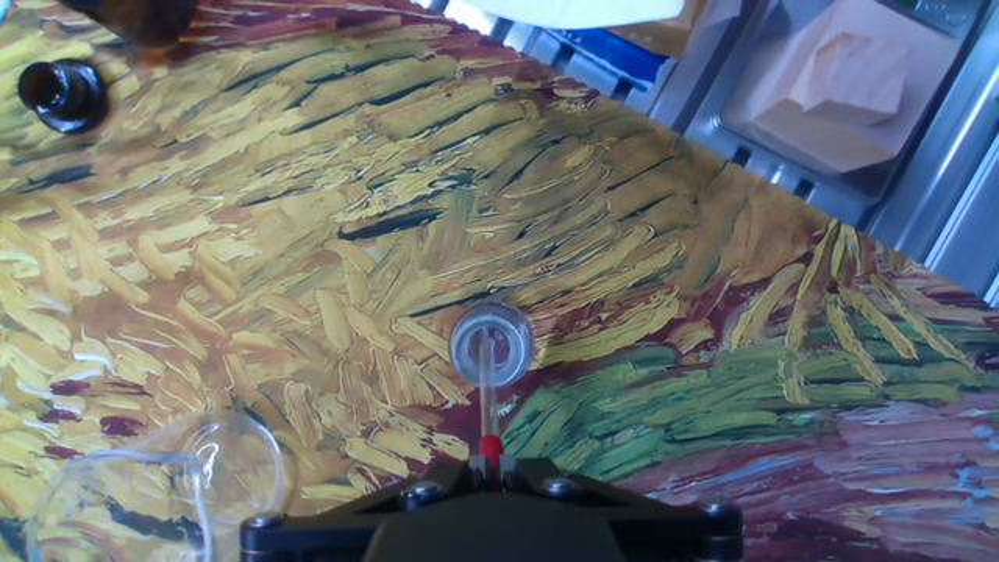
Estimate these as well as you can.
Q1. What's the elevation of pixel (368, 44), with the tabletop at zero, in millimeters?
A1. 0

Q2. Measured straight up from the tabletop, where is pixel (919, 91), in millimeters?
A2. 80

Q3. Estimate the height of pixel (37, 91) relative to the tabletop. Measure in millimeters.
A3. 24

